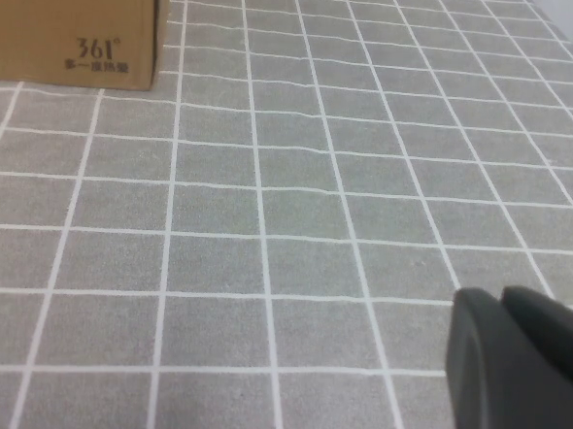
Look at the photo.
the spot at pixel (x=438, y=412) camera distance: 23.8 centimetres.
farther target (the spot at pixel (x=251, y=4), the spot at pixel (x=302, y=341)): The spot at pixel (x=251, y=4).
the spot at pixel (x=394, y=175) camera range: 35.3 centimetres.
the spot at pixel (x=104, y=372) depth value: 22.6 centimetres.
